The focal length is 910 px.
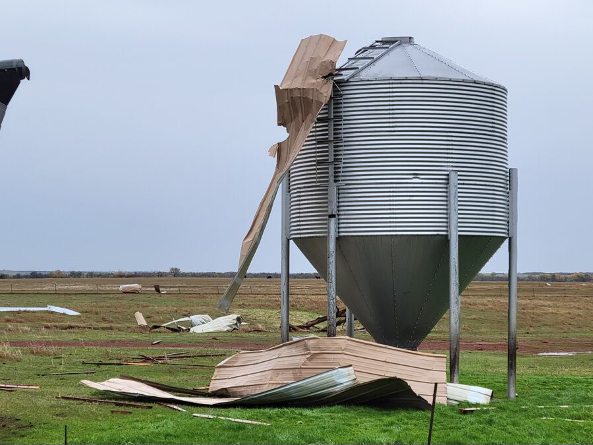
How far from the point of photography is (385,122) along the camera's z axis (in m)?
19.9

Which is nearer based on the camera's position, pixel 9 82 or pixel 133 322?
pixel 9 82

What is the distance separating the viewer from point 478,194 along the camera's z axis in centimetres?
2023

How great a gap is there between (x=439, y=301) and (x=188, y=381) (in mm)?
6814

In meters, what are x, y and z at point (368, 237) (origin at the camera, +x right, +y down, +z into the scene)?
(1.58, 0.33, 19.85)

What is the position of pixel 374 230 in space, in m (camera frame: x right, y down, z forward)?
(1.71, 0.17, 19.79)

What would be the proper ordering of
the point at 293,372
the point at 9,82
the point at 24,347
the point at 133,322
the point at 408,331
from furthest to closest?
1. the point at 133,322
2. the point at 24,347
3. the point at 408,331
4. the point at 293,372
5. the point at 9,82

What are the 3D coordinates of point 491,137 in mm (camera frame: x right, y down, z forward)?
(4497, -1957, 20771)

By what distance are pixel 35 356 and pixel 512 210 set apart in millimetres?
15378

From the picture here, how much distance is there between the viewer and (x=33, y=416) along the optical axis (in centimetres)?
1641

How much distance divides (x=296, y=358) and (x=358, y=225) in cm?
342

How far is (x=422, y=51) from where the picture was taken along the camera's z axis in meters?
21.9

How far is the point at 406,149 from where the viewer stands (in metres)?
19.9

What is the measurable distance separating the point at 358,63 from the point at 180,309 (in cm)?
4097

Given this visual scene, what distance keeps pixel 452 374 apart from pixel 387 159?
195 inches

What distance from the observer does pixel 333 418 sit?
53.3 ft

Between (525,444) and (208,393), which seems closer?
(525,444)

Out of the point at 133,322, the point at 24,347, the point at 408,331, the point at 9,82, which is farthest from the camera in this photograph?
the point at 133,322

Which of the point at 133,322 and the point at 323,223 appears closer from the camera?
the point at 323,223

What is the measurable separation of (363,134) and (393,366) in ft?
17.2

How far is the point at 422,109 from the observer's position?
20.0m

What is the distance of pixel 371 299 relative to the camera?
21.3 m

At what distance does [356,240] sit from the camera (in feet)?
65.7
